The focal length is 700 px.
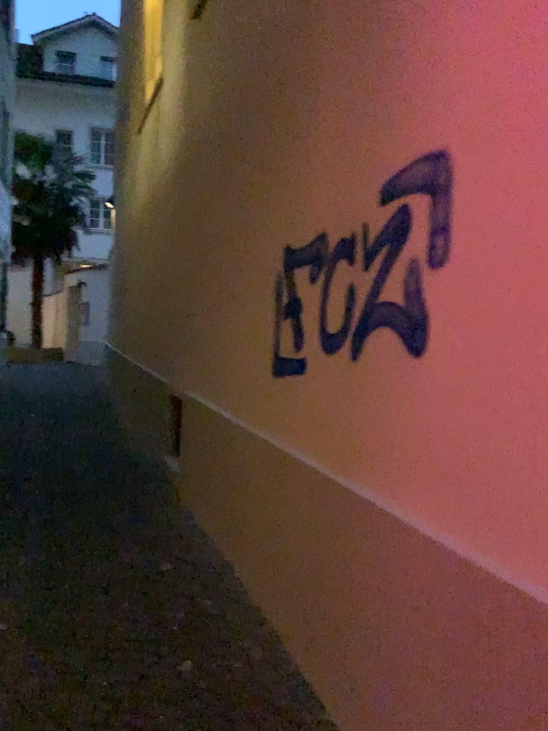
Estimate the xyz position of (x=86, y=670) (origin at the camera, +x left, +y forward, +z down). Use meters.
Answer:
(0.70, 2.61, 1.14)

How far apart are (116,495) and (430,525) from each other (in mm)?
3435

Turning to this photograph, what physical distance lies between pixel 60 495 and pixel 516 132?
4097 mm

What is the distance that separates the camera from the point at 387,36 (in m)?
2.21

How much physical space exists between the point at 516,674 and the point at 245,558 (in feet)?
6.90

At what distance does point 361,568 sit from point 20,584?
1.96 metres

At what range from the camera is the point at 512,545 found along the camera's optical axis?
152cm

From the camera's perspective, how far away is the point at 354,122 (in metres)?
2.44

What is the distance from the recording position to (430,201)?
1924 mm

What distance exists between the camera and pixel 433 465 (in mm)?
1855

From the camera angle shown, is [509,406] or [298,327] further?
[298,327]

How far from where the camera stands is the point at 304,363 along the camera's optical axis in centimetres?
282

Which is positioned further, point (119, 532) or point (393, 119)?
point (119, 532)

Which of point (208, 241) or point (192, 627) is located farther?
point (208, 241)

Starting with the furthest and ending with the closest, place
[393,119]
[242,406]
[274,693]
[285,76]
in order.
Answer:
[242,406] > [285,76] > [274,693] > [393,119]

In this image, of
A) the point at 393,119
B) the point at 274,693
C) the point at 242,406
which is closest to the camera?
the point at 393,119

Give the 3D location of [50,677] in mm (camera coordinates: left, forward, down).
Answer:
(815, 2559, 1138)

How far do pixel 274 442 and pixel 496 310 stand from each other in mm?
1577

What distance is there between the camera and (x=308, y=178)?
2.88m

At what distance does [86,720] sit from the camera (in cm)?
231

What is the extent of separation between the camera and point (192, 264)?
494 centimetres

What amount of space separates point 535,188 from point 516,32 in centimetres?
37

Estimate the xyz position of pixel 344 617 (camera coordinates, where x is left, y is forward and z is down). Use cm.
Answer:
(-23, 228, 82)
